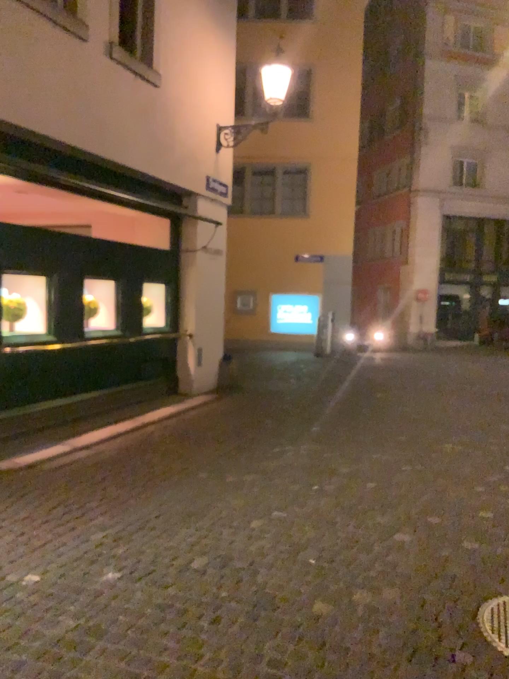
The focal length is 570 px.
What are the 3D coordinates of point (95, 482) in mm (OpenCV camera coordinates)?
(-1299, 1238, 4703)

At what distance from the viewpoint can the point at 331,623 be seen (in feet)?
8.82

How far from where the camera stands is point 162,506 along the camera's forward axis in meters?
4.20

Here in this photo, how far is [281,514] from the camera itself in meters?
4.02

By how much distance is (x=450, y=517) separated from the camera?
13.1 ft

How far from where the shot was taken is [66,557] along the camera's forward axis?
3.37 meters

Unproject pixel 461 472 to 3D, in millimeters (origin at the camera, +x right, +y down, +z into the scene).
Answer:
(1789, 1205, 4926)

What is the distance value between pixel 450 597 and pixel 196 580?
1336 millimetres

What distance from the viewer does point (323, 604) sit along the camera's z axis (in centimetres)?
284

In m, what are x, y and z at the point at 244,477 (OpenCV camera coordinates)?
(-0.08, 1.24, 4.87)

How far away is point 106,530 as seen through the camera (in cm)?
376

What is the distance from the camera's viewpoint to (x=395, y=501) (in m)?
4.28

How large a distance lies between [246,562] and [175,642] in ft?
2.68

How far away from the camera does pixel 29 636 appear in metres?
2.59
